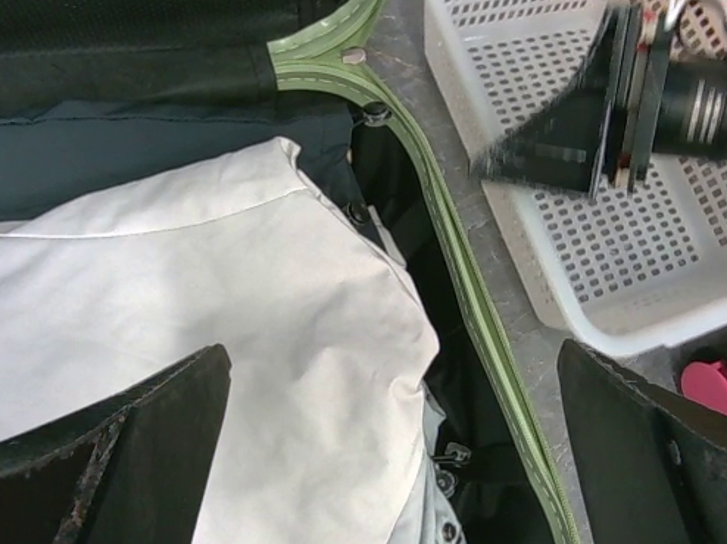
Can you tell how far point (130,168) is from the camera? Approx. 12.3 in.
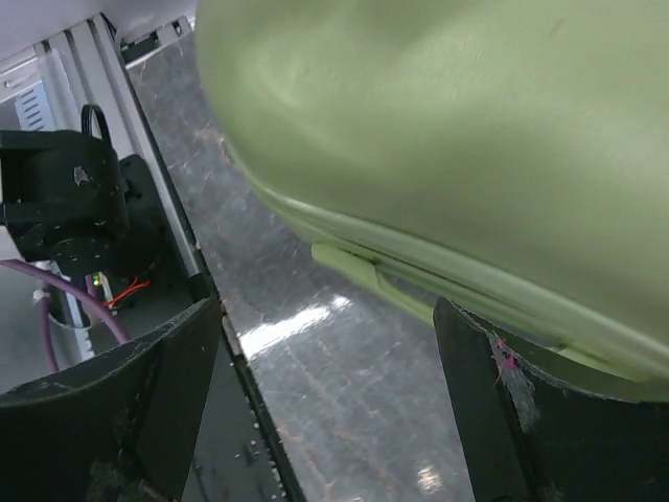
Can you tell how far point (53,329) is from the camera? Approx. 15.0 in.
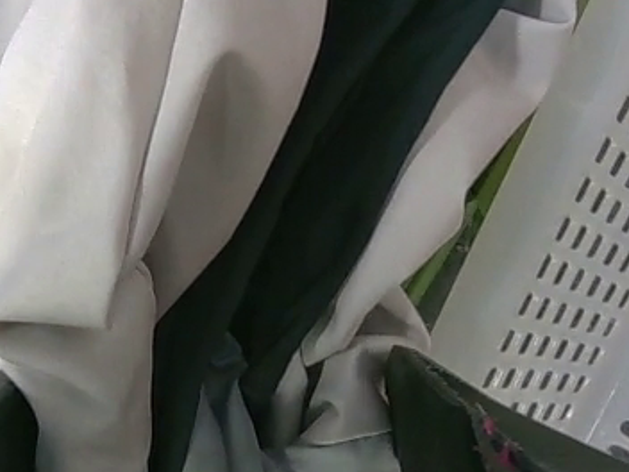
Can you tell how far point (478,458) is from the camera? Approx. 3.9 in.
